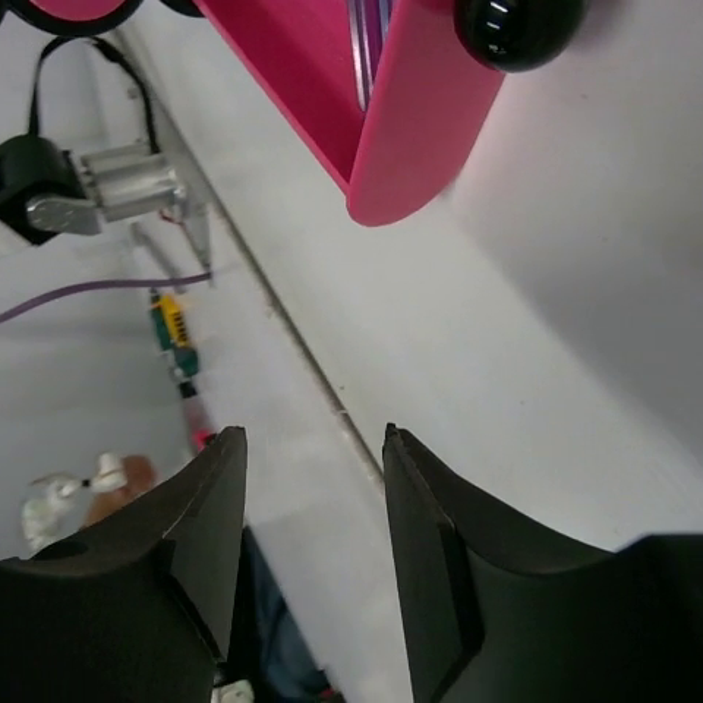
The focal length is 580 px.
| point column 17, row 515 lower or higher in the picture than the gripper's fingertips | lower |
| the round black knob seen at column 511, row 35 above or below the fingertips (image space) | above |
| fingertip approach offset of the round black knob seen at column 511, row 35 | 6.1 cm |
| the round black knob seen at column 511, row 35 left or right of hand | right |
